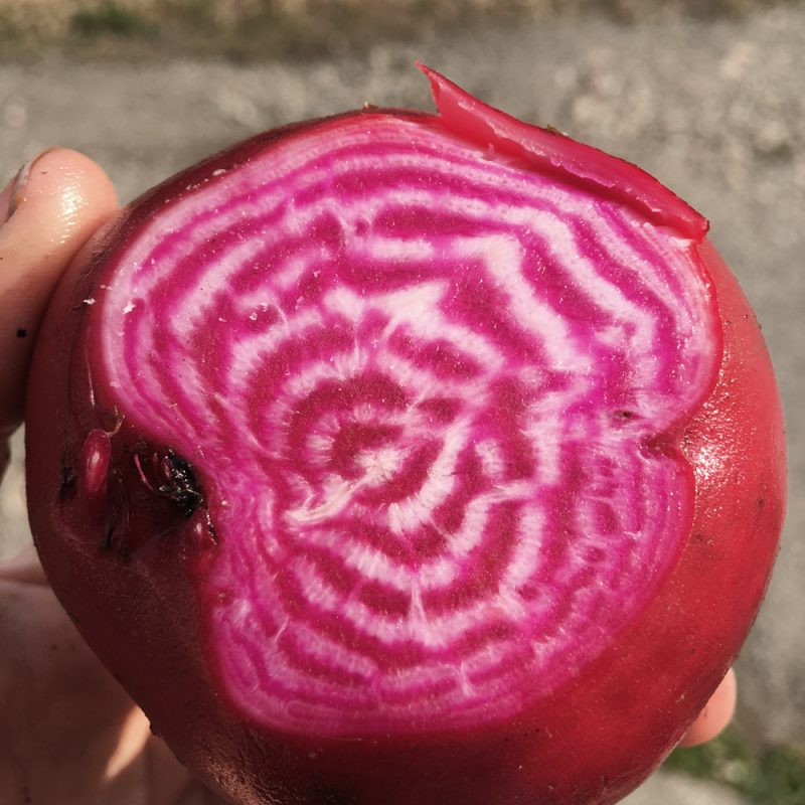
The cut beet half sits 0.19 m from the camera.
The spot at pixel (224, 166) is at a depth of 0.19 m.
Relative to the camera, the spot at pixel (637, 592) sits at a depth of 0.18 m.
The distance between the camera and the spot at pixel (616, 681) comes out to 0.18 m.
